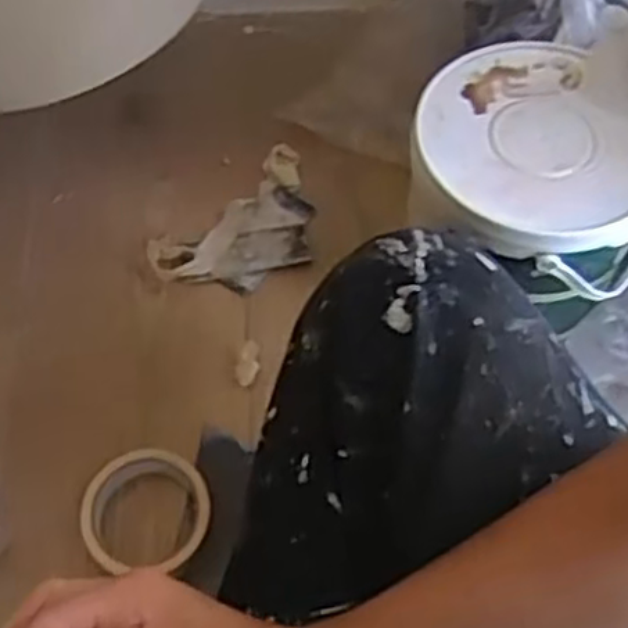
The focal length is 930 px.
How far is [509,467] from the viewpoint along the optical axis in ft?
1.745

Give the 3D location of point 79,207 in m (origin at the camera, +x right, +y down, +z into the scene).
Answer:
(-0.225, -0.103, 0.868)

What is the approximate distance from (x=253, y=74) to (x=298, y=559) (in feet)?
2.051

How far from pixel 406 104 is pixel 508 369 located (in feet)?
1.340

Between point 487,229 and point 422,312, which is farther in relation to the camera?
point 487,229

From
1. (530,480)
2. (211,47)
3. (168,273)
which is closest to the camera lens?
(530,480)

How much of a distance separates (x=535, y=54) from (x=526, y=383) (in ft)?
0.901

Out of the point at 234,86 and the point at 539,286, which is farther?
the point at 234,86

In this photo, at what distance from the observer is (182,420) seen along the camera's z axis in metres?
0.830

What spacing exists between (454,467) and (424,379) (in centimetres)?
5.1

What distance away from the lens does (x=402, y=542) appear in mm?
529

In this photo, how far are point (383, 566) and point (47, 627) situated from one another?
7.67 inches

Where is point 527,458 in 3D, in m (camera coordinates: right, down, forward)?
(0.118, 0.079, 0.536)

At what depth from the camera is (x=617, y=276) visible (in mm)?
672

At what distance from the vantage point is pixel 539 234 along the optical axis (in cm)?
61.3

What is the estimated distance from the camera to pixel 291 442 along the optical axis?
58.5 centimetres

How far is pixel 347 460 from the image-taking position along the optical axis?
54.5 cm

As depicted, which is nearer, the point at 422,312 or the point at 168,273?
the point at 422,312

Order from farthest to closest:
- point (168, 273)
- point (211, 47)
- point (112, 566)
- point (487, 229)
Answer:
1. point (211, 47)
2. point (168, 273)
3. point (112, 566)
4. point (487, 229)

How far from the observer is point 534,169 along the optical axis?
637 mm

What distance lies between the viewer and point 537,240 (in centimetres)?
61.6

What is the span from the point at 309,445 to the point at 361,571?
0.254ft

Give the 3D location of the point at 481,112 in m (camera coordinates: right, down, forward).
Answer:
(0.120, -0.145, 0.666)
